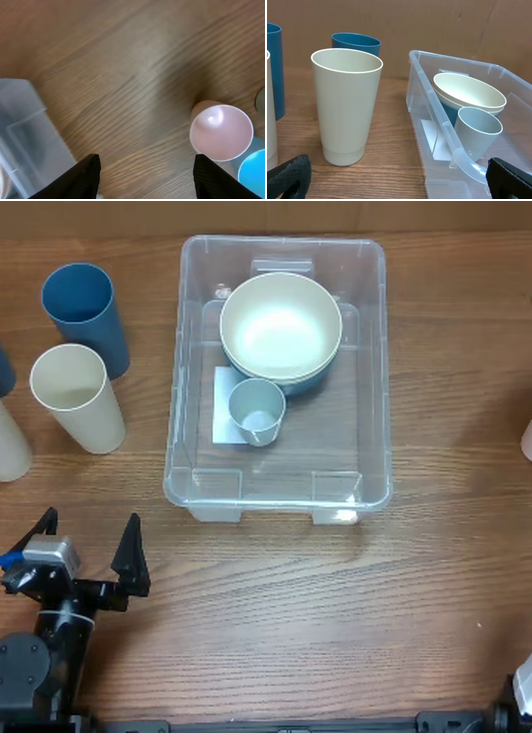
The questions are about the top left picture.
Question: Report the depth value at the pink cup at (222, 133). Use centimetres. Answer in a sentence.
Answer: The camera is separated from the pink cup at (222, 133) by 27.1 centimetres.

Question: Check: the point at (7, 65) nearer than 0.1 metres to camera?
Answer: no

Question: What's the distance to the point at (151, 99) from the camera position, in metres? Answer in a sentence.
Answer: The depth of the point at (151, 99) is 0.312 metres.

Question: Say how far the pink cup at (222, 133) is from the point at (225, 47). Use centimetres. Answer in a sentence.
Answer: distance from the pink cup at (222, 133) to the point at (225, 47) is roughly 13.4 centimetres

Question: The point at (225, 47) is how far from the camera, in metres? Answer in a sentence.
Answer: In this image, the depth of the point at (225, 47) is roughly 0.274 metres.

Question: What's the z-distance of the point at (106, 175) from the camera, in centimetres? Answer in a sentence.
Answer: The range from the camera to the point at (106, 175) is 35.8 centimetres.

